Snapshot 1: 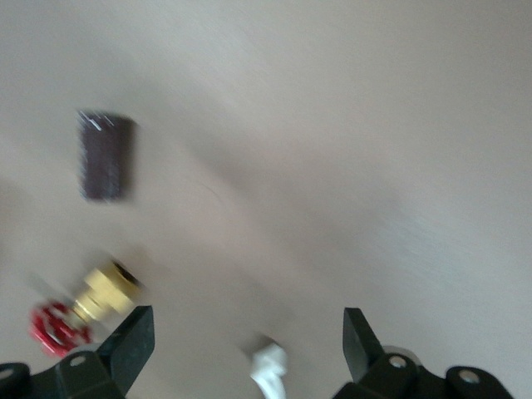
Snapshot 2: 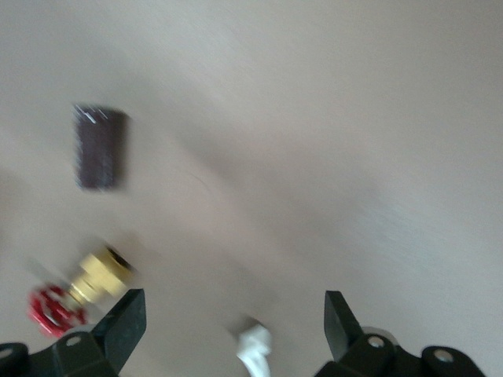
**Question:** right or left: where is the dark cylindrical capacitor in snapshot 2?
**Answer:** Left

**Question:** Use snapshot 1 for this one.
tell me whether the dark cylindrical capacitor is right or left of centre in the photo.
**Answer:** Left

